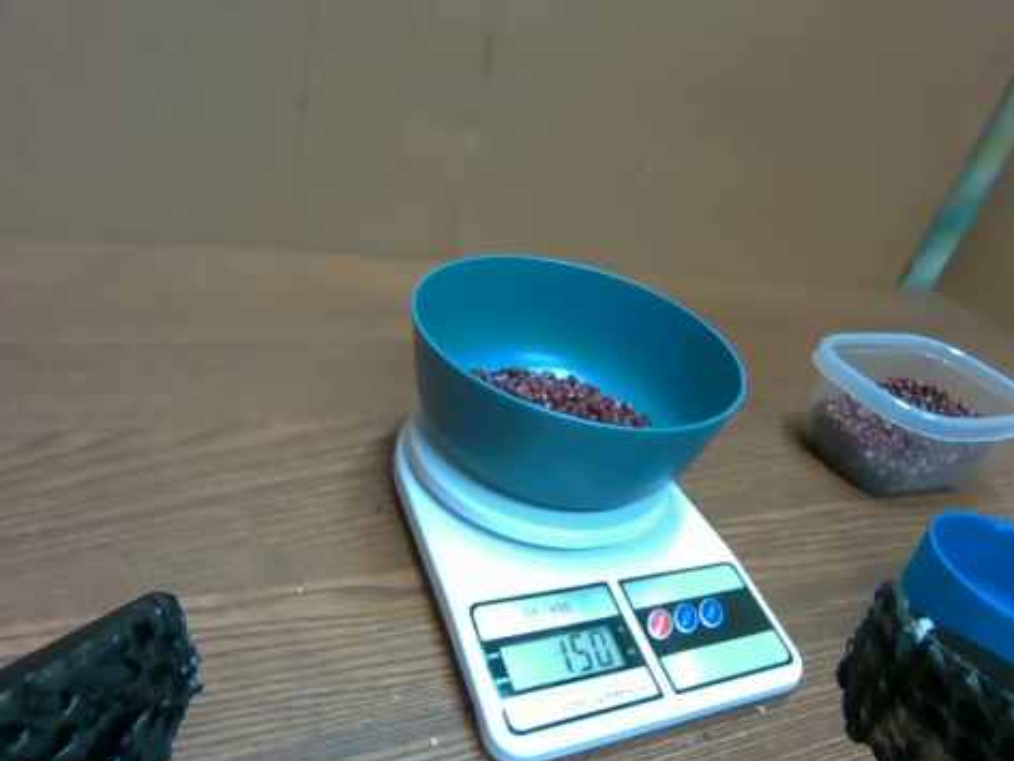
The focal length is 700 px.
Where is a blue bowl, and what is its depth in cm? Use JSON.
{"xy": [511, 309], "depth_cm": 41.1}
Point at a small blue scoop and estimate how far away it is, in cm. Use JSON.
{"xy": [1000, 609], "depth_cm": 33.0}
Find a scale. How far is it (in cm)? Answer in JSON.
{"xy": [620, 639], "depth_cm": 29.7}
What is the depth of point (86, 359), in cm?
39.7
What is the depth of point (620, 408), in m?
0.405
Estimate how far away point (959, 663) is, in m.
0.076
